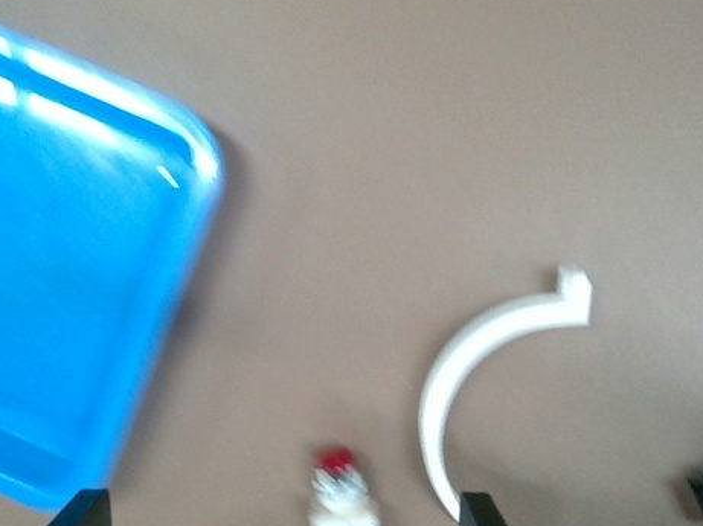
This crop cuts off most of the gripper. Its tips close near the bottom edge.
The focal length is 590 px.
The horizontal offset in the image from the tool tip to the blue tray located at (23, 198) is 179 mm to the left.
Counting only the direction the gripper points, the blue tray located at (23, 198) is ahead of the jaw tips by 218 mm.
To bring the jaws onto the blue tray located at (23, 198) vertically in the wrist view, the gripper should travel 108 mm up.
